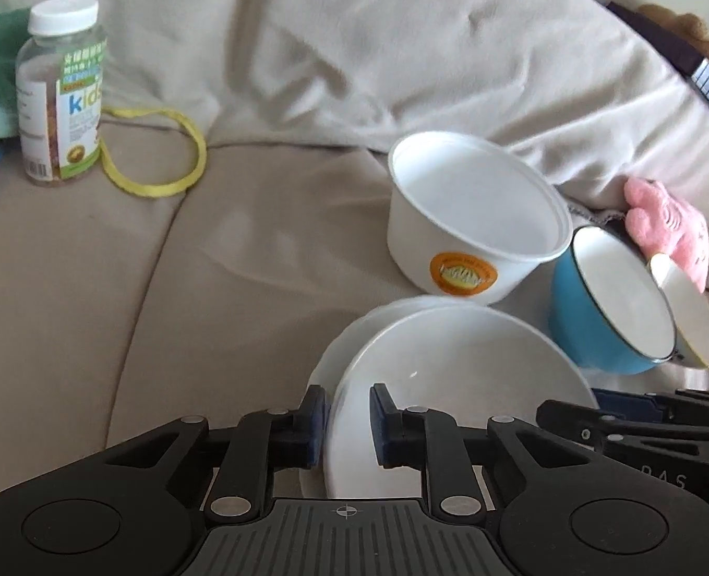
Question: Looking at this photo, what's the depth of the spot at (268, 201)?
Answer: ~32.9cm.

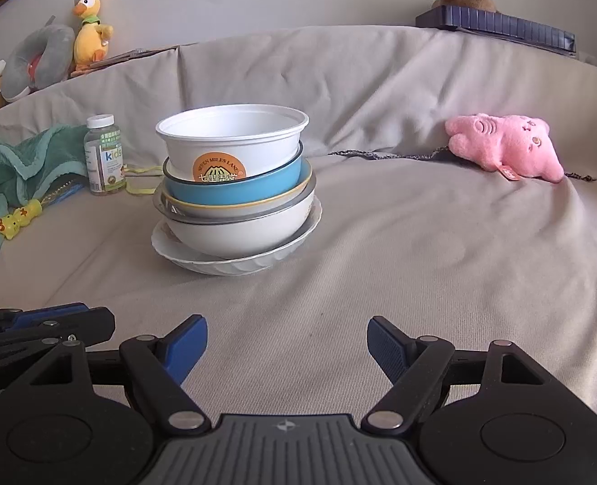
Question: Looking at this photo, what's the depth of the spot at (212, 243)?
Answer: ~30.3cm.

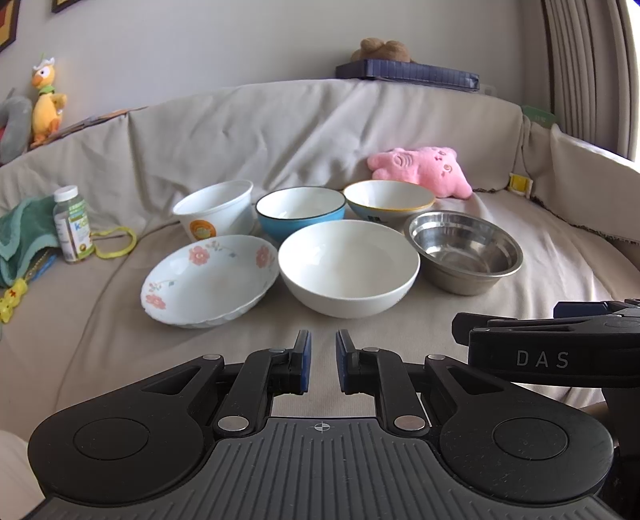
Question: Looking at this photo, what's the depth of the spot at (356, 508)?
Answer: ~3.8cm.

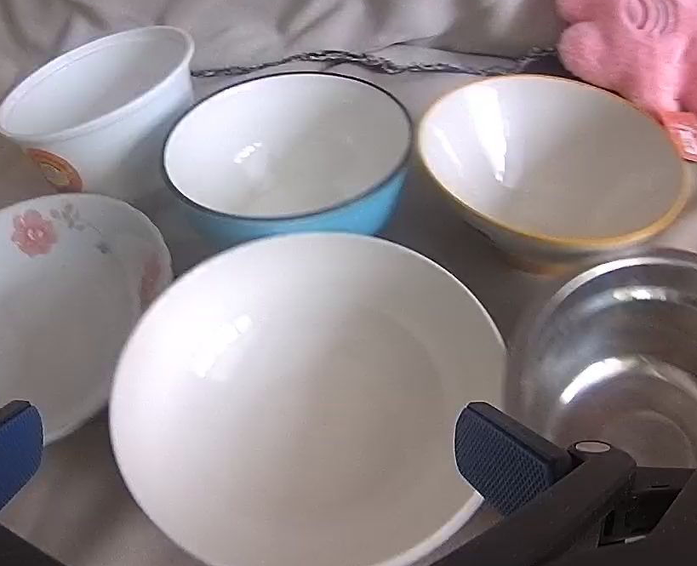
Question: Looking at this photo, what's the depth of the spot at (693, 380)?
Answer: ~29.7cm.

